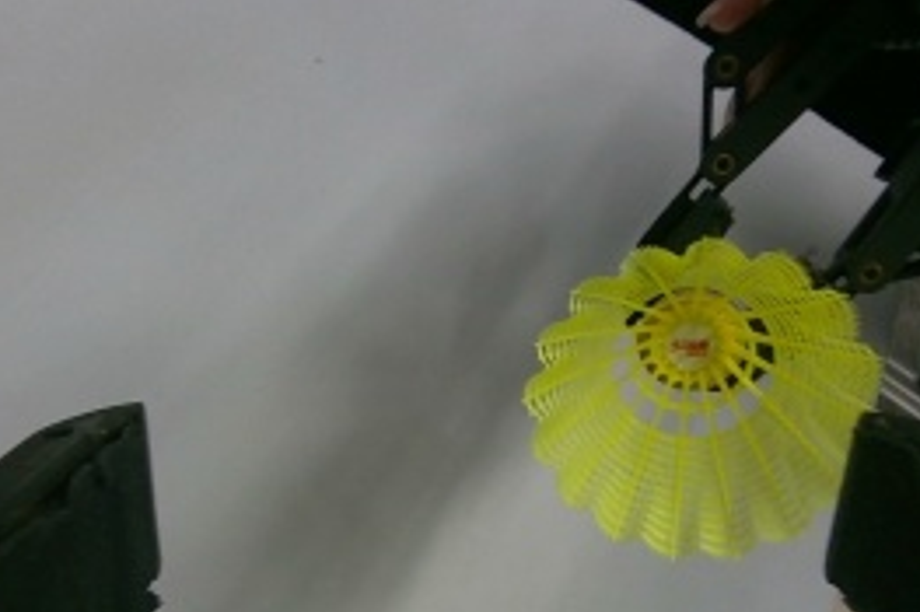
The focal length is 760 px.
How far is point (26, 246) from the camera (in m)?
0.273
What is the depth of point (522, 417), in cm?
30.3
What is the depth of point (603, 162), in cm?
38.6
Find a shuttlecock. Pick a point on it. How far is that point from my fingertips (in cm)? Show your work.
Where the fingertips would meet: pixel (488, 467), depth ≈ 11.4 cm
Shuttlecock: pixel (701, 393), depth ≈ 16.0 cm
Forward = object depth - fingertip depth = 16.0 - 11.4 = 4.6 cm
Right of the fingertips ≈ 4.9 cm
Down from the fingertips ≈ -1.2 cm
Total distance = sqrt(forward^2 + right^2 + down^2) = sqrt(4.6^2 + 4.9^2 + (-1.2)^2) = 6.8 cm
